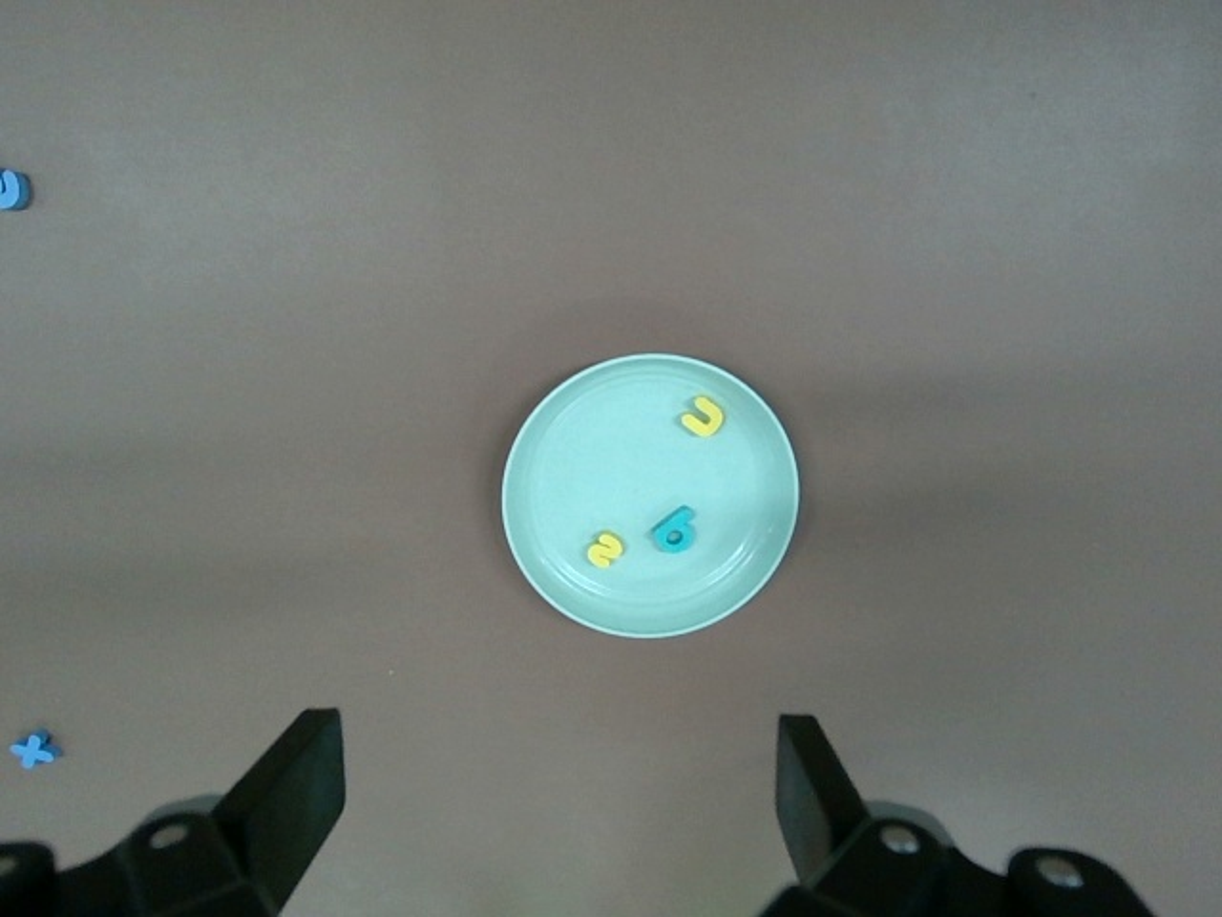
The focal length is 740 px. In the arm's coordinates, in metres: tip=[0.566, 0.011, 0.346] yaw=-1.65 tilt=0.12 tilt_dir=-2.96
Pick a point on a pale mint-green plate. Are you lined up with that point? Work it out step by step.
Pale mint-green plate: at (604, 459)
Spot straight below the gripper: (578, 431)
Offset right in the picture ≈ 0.018 m
Offset up in the picture ≈ -0.020 m
Picture right, in the arm's axes = (cos(yaw), sin(yaw)) = (cos(-1.65), sin(-1.65)) = (-0.079, -0.997)
Picture up, in the arm's axes = (-sin(yaw), cos(yaw)) = (0.997, -0.079)
Move = offset right * picture right + offset up * picture up = 0.018 * (-0.079, -0.997) + (-0.020) * (0.997, -0.079) = (-0.021, -0.016) m
New position = tip + move = (0.566, 0.011) + (-0.021, -0.016) = (0.545, -0.005) m
Length of the move = sqrt((-0.021)^2 + (-0.016)^2) = 0.026 m
Lined up (within 0.02 m)? 0.026 >= 0.02, so no
